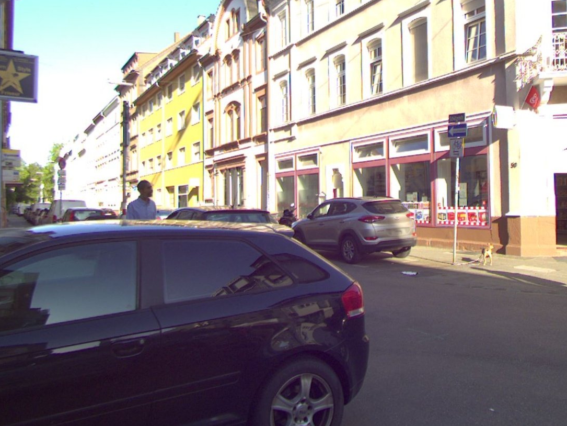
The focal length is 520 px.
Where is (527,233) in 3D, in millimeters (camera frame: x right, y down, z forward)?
(6262, 495, 13063)

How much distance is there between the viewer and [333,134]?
21.1 m

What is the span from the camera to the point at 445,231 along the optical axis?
15630mm

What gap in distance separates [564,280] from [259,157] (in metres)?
19.6

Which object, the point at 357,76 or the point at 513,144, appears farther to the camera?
the point at 357,76

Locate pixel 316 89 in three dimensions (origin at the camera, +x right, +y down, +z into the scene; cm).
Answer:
(146, -514, 2213)

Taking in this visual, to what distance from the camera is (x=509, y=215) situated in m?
13.6

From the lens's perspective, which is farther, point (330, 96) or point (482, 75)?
point (330, 96)

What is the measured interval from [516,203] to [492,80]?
335cm

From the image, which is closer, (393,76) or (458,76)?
(458,76)

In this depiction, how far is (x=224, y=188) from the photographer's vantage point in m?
32.1

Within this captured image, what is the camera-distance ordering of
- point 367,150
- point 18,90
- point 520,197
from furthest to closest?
point 367,150 → point 520,197 → point 18,90

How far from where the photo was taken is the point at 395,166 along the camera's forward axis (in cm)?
1790

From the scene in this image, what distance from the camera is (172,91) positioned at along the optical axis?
42227 millimetres

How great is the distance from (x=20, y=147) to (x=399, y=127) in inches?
628

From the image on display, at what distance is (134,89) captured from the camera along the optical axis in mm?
55211

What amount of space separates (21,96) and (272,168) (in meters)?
18.3

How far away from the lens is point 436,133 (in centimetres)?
1582

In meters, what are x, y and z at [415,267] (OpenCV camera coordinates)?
(2.97, 1.17, 11.53)

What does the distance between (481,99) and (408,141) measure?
617cm

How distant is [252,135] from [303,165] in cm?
559

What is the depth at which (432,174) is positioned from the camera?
15972 millimetres

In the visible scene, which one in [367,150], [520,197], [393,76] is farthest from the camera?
[367,150]
